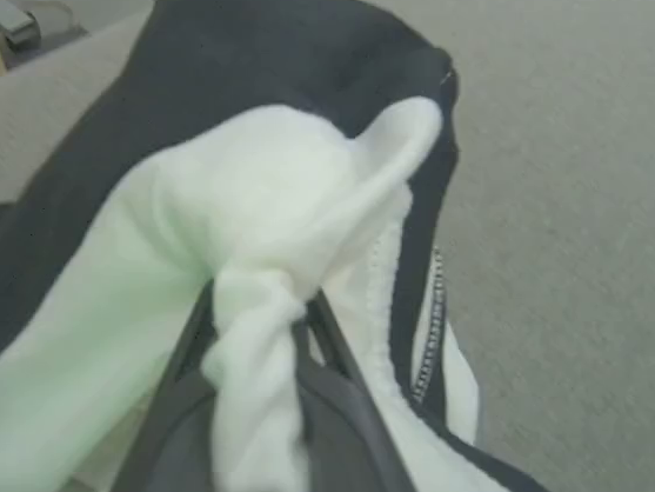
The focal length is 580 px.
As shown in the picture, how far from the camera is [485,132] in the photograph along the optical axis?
1.016ft

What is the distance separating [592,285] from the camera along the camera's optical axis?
0.262m

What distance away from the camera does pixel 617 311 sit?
256 mm

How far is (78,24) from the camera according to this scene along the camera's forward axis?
35.48 inches

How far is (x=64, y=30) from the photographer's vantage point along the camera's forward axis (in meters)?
0.889

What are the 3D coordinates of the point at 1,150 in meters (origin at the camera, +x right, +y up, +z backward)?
(-0.161, 0.048, -0.265)

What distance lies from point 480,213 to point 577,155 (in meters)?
0.071

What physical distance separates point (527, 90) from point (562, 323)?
0.148 meters

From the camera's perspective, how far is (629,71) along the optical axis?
36.2 centimetres

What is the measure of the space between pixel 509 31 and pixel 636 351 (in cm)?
21.7

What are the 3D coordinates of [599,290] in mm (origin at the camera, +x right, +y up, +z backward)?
(113, -19, -261)

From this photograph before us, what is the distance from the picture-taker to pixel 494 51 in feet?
1.173

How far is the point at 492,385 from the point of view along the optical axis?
227 mm

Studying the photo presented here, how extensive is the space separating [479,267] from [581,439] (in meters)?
0.076

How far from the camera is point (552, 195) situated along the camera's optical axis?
0.950 ft

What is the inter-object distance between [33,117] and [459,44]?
0.814 feet

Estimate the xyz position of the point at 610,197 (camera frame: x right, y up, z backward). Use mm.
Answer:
(133, 23, -294)
